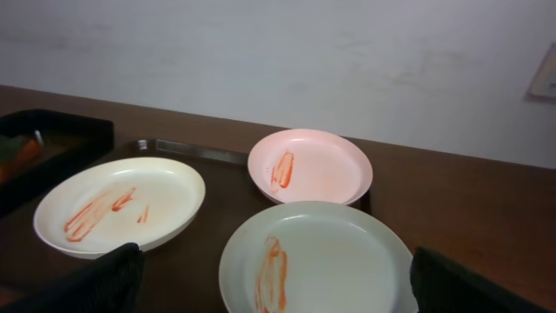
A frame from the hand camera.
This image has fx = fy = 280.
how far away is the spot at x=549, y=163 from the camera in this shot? Approx. 560 mm
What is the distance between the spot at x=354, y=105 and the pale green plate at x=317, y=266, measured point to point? Approx. 388 mm
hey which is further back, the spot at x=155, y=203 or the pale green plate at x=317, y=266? The spot at x=155, y=203
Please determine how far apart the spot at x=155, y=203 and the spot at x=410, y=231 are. Approx. 337 mm
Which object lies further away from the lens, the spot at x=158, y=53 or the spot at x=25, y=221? The spot at x=158, y=53
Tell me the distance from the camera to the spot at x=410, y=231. Approx. 368 mm
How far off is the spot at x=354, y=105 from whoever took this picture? Approx. 593 mm
